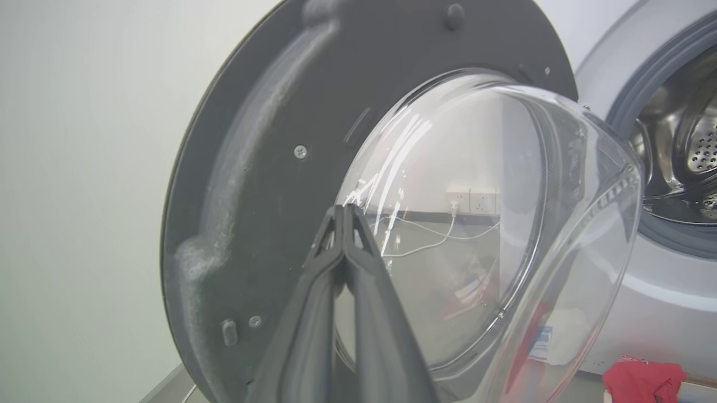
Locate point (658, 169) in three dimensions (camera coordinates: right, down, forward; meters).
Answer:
(0.425, -0.036, 0.363)

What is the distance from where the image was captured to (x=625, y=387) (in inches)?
14.77

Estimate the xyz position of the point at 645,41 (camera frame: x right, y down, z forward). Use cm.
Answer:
(35.1, -18.6, 30.8)

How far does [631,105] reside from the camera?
34.2 cm

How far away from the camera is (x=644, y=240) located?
39.3 centimetres

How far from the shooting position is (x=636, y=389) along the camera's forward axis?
0.368 meters

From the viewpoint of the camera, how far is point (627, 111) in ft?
1.134

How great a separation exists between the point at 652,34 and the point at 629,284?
0.362 m

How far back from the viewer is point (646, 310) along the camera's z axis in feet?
1.358

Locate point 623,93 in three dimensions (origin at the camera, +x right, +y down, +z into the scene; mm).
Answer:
(349, -132, 341)

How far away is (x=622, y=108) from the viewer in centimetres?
34.8

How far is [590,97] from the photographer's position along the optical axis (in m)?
0.358

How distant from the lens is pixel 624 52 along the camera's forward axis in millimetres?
321
